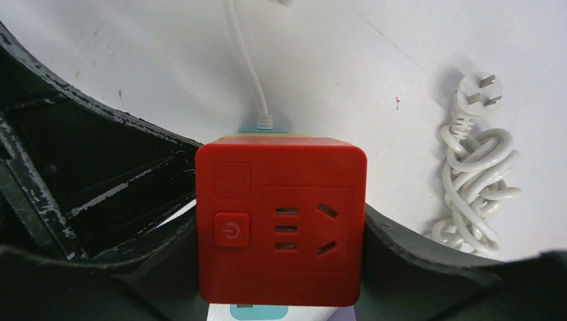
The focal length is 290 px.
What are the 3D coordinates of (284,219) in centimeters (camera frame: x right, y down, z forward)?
(0.0, 1.9, 9.7)

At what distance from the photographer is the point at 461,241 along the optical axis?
27.6cm

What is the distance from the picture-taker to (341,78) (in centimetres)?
26.4

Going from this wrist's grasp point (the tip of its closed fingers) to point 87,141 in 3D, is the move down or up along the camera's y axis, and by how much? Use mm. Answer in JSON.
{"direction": "up", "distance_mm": 26}

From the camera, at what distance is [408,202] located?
0.942 feet

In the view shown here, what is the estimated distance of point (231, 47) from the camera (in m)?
0.246

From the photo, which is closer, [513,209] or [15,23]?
[15,23]

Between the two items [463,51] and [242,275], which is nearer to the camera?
[242,275]

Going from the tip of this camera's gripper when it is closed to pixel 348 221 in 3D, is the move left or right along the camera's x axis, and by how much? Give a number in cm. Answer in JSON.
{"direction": "right", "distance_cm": 2.3}

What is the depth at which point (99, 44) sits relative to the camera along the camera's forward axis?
0.767ft

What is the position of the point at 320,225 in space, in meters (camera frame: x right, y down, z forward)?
(0.012, 0.021, 0.097)

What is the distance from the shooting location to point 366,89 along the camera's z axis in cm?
26.9

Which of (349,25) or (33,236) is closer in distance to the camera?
(33,236)

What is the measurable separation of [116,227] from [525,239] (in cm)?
36.7

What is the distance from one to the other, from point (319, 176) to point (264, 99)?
0.570 ft

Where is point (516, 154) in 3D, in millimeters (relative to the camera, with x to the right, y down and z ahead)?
(203, -7, 250)

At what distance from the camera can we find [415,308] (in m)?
0.065

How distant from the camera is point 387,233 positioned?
0.295 feet

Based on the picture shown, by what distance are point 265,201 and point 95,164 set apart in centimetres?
7.2

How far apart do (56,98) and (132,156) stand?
3.4 cm

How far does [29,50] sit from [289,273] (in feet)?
0.905

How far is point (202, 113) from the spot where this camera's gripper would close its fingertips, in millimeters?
138

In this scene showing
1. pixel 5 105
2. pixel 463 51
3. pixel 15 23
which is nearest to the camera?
pixel 5 105

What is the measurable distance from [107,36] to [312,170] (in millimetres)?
232

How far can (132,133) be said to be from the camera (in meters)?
0.123

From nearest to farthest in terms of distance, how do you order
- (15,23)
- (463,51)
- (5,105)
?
(5,105), (15,23), (463,51)

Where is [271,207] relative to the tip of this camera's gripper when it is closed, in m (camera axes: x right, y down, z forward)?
(-0.003, -0.003, -0.053)
